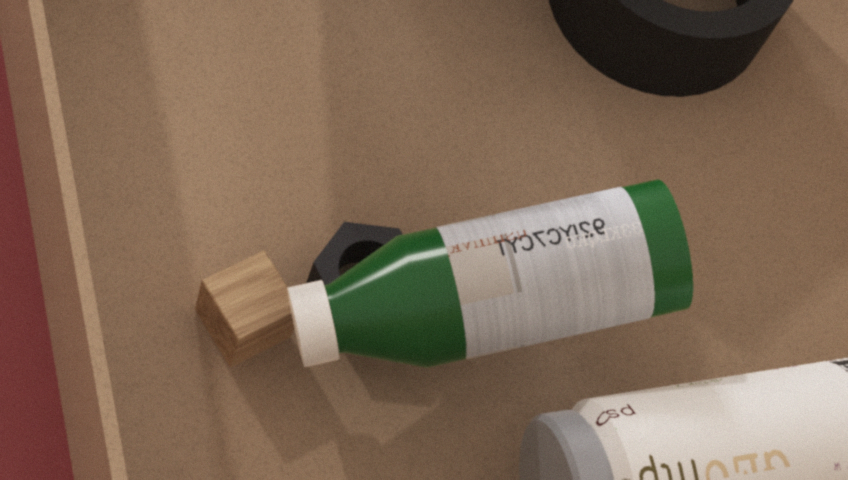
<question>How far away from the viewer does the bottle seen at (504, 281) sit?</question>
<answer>I'd estimate 67.3 cm.</answer>
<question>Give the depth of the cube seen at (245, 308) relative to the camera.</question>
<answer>Looks like 69.9 cm.</answer>
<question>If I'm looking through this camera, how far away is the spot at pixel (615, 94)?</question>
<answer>Roughly 81.1 cm from the viewpoint.</answer>
